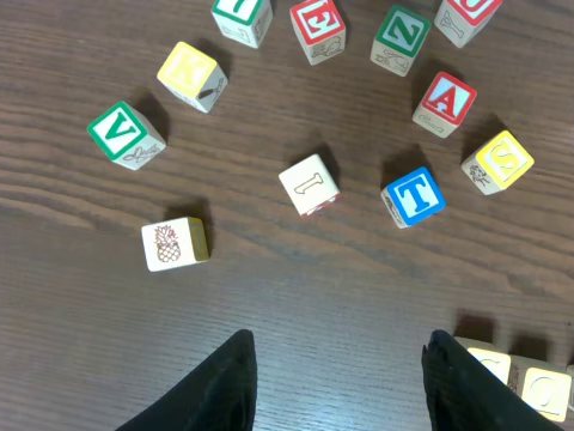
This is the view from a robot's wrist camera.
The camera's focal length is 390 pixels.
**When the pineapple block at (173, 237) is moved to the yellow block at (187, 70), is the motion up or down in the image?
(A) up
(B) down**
A

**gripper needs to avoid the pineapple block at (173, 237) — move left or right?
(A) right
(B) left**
A

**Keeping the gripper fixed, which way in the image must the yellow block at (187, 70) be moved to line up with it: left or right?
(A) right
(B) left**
A

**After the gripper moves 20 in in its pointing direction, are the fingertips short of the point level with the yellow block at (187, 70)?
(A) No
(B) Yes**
A

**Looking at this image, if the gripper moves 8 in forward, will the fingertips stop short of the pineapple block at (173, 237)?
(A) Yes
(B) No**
B

